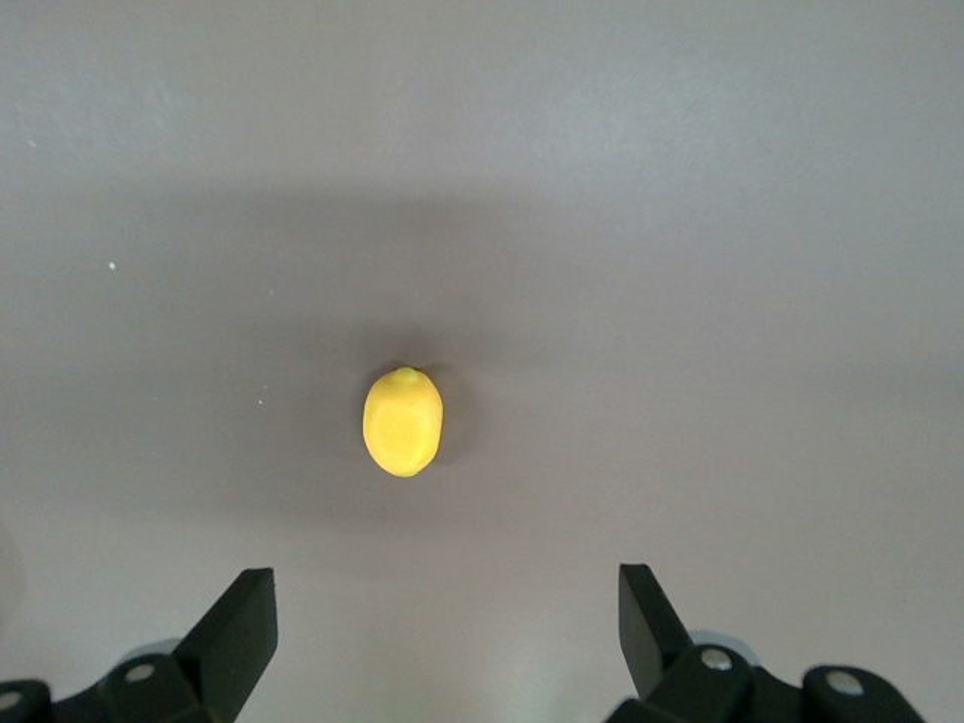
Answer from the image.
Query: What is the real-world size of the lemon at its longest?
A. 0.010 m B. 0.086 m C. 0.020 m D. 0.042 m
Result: B
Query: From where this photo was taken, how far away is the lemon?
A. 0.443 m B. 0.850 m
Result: A
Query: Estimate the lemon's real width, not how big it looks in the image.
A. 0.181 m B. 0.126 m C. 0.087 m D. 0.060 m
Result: D
